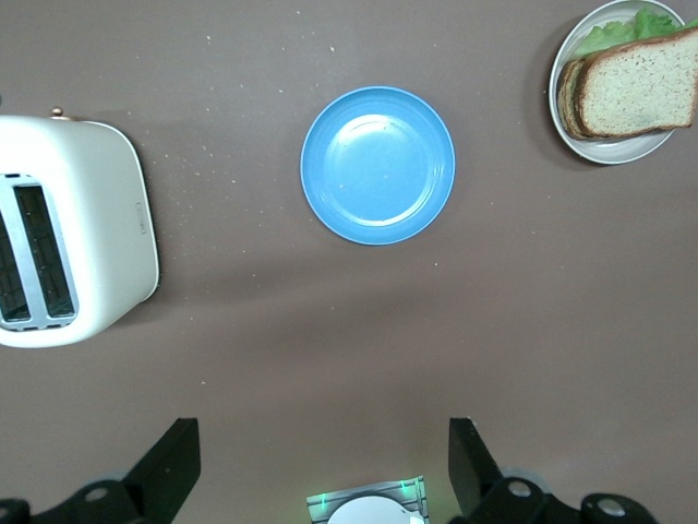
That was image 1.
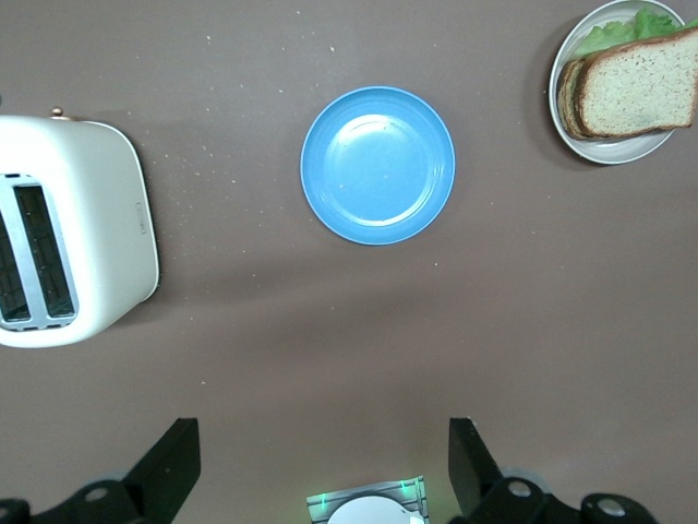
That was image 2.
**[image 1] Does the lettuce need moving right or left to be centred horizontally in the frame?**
left

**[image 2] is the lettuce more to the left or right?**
right

